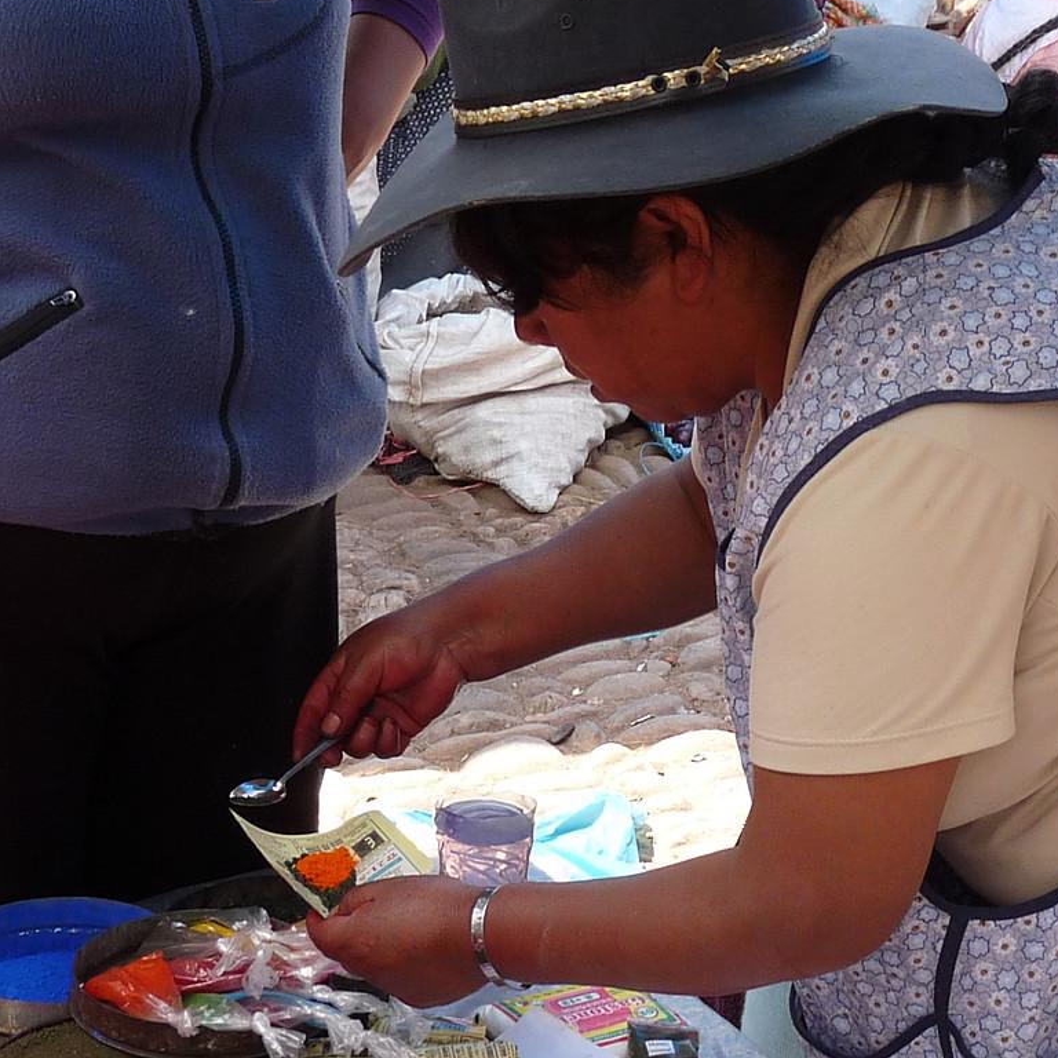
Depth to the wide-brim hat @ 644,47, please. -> 1.52 meters
